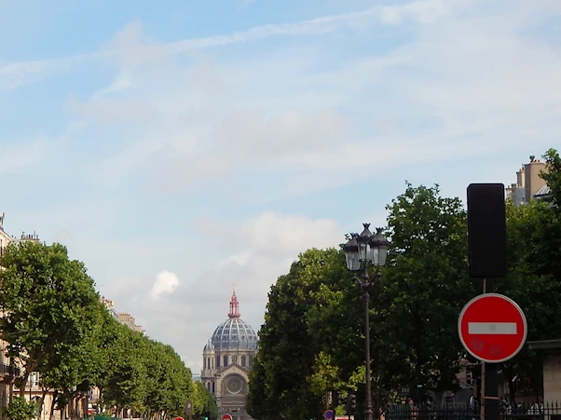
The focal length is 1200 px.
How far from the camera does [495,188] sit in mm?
11593

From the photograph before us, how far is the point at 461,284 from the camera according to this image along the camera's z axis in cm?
5279

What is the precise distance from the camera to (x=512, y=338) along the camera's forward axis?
11.2m

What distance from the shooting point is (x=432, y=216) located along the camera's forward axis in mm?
56016

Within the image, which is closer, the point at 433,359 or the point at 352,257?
the point at 352,257

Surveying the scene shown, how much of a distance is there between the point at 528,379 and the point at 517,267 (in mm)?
11694

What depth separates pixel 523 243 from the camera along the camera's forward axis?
57463 mm

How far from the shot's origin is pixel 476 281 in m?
55.0

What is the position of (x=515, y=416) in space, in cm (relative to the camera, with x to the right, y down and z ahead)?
(675, 594, 3452)

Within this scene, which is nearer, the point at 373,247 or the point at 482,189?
the point at 482,189

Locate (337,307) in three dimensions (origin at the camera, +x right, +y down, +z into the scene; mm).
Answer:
(2963, 5063, 61954)

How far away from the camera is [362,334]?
58.0m

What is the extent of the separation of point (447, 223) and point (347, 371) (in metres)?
10.3

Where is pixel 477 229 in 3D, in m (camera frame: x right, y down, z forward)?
(1.89, 0.19, 11.56)

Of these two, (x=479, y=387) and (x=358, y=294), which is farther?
(x=358, y=294)

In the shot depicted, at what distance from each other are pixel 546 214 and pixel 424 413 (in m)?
21.1

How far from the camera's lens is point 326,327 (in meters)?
61.2

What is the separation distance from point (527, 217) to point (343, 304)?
10975 mm

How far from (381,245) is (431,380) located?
80.7 ft

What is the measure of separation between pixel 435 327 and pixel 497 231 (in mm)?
42144

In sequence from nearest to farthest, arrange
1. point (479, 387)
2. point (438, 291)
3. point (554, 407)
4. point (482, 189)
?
point (482, 189), point (554, 407), point (479, 387), point (438, 291)

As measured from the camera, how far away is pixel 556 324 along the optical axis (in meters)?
54.2

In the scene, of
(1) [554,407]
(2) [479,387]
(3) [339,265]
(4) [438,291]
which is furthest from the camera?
(3) [339,265]
